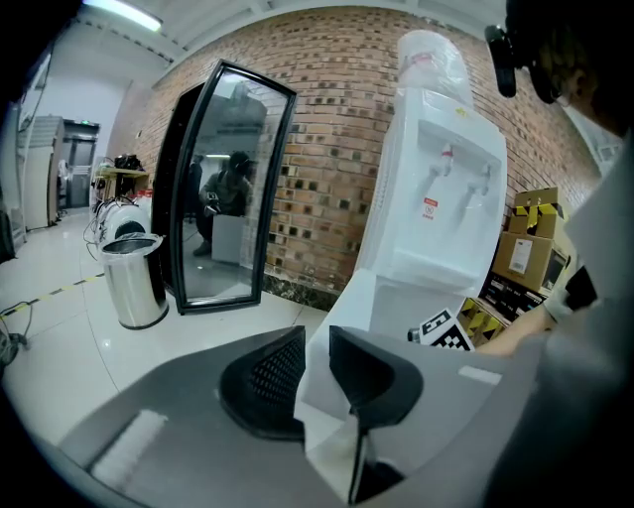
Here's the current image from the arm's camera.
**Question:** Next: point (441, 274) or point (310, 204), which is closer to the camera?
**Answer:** point (441, 274)

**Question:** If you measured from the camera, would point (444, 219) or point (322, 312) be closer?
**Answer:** point (444, 219)

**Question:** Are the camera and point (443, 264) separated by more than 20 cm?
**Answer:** Yes

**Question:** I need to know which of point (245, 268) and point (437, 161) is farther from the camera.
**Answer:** point (245, 268)

